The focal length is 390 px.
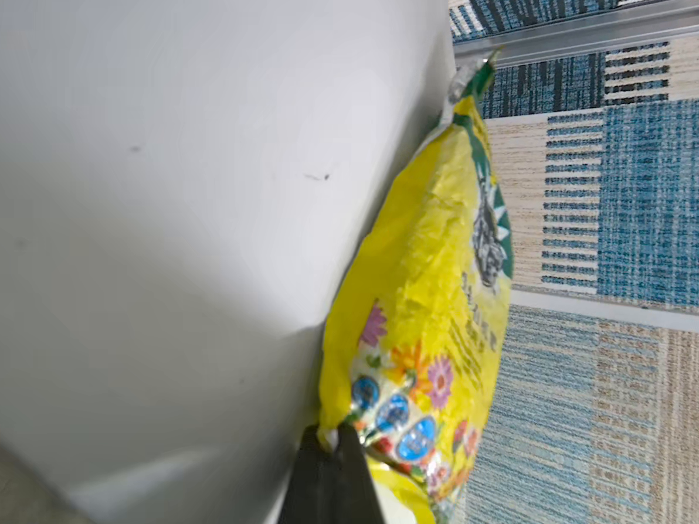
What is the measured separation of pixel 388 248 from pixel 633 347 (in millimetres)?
510

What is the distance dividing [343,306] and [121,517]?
6.3 cm

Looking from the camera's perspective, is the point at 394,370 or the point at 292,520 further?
the point at 394,370

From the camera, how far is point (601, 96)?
49.6cm

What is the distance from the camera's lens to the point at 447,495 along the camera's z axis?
123 millimetres

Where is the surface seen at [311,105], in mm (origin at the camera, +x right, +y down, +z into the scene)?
(-9, -33, 85)

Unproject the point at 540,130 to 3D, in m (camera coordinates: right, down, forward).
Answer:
(0.260, -0.170, 0.534)

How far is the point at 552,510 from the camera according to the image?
54.5 centimetres

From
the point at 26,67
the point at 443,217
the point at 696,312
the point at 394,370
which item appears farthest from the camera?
the point at 696,312

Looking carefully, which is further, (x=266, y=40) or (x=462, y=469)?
(x=462, y=469)

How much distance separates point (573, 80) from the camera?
0.508 metres

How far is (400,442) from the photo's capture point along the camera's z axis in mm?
103

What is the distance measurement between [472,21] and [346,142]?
488mm

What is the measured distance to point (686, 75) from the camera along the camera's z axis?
0.453 m

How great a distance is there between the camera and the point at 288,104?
7.8cm

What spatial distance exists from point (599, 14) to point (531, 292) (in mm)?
330

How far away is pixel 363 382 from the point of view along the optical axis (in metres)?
0.098

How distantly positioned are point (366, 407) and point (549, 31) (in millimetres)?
554

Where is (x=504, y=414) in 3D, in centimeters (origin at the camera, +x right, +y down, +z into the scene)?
(21.1, 19.3, 57.1)

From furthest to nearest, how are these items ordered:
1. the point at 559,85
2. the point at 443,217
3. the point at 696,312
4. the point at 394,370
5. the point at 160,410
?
the point at 559,85 > the point at 696,312 > the point at 443,217 > the point at 394,370 > the point at 160,410

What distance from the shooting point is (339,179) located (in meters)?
0.103

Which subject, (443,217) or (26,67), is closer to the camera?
(26,67)

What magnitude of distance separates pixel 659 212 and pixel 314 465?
554 millimetres
